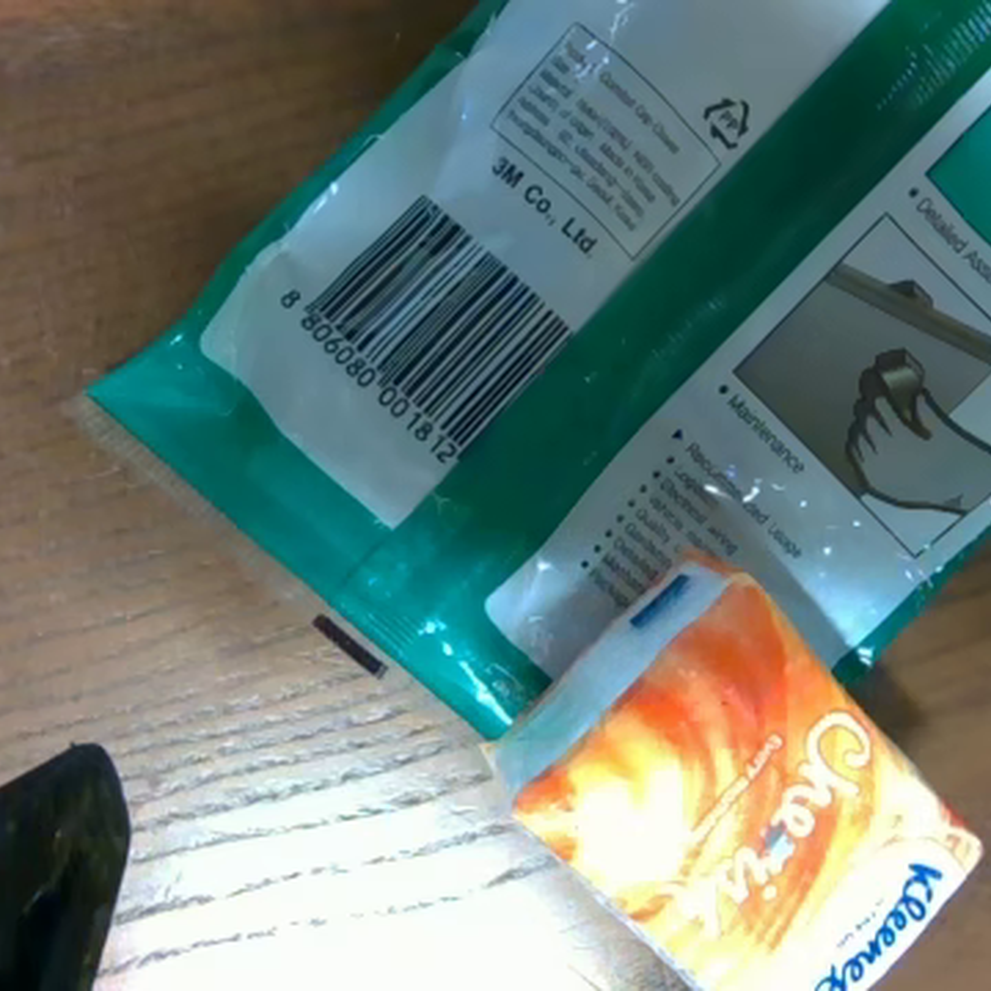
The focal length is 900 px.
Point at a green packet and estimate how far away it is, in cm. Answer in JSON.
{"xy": [736, 271], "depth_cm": 15.2}
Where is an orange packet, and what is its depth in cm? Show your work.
Position in the image: (717, 788)
Endpoints: (628, 920), (849, 698)
Apparent size = sqrt((849 - 628)^2 + (920 - 698)^2) = 313 px
Actual size: about 4.8 cm
Depth = focal length * actual size / apparent size = 900 * 4.8 / 313 = 13.8 cm
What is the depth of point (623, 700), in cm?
13.2
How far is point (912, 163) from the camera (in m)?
0.152
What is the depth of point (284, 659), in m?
0.164
